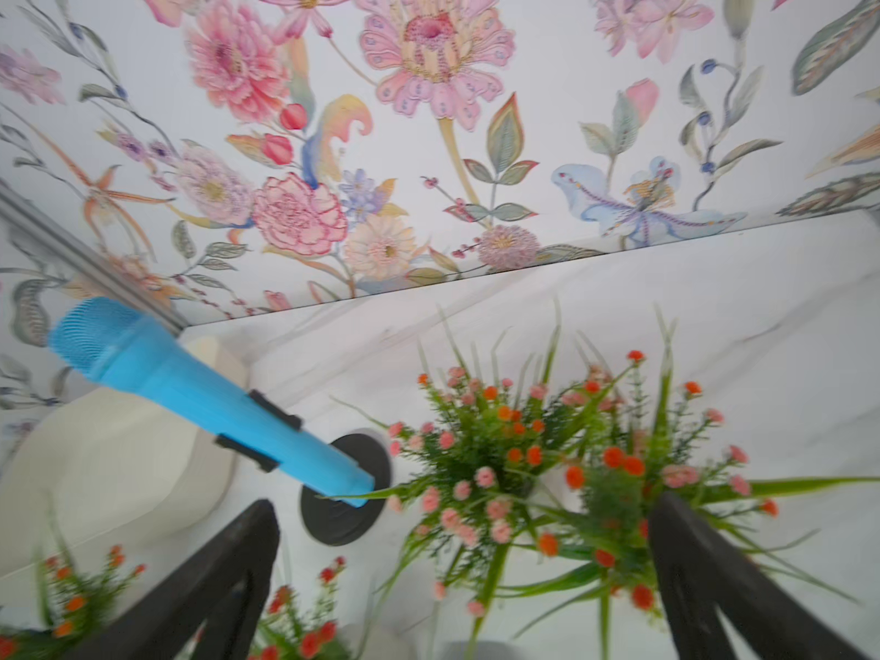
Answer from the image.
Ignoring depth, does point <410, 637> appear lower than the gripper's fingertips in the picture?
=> Yes
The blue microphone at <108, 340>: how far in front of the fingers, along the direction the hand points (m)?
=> Approximately 0.129 metres
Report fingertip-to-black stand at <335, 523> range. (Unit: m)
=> Approximately 0.357 metres
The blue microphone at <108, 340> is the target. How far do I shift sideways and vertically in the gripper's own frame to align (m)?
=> 0.212 metres to the left / 0.024 metres down
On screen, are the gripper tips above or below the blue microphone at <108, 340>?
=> Below
